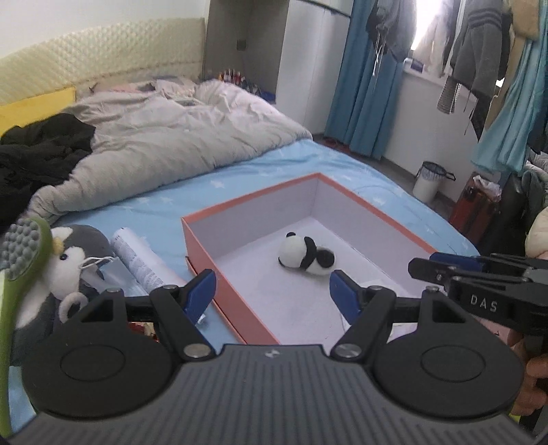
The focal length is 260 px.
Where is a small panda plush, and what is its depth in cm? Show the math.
Location: (305, 255)
Edge pixels: (280, 247), (334, 262)
Apparent span = √((334 - 280)² + (262 - 247)²) = 56 px
Real span ≈ 10.1 cm
Distance = focal length · real span / apparent span = 260 · 10.1 / 56 = 46.9 cm
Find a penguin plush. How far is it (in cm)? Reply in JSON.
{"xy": [72, 253], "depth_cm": 30.2}
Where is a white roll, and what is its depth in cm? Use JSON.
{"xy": [144, 260], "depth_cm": 37.3}
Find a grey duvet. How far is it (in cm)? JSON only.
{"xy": [164, 144], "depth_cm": 59.4}
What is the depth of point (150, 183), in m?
0.569
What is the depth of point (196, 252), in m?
0.361
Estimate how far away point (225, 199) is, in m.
0.606
